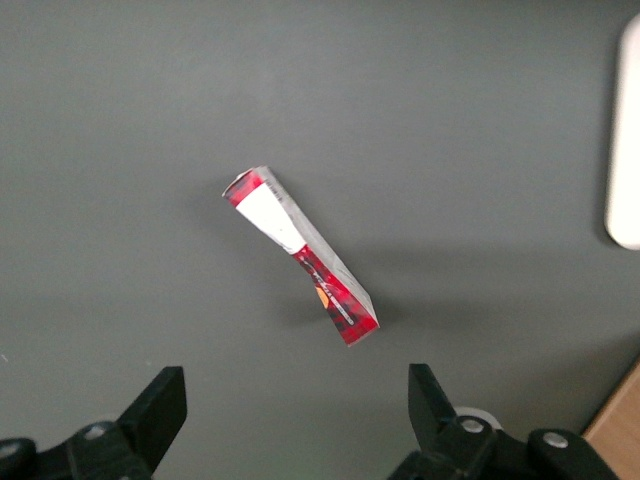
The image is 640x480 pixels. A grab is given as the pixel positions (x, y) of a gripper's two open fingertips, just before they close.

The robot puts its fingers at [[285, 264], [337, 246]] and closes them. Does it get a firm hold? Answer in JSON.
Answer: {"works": true}

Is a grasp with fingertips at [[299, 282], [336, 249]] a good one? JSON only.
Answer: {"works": true}

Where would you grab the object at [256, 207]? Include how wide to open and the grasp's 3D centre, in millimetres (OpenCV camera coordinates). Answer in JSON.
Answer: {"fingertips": [[272, 259], [341, 243]], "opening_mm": 78, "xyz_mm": [-18, 7, 423]}

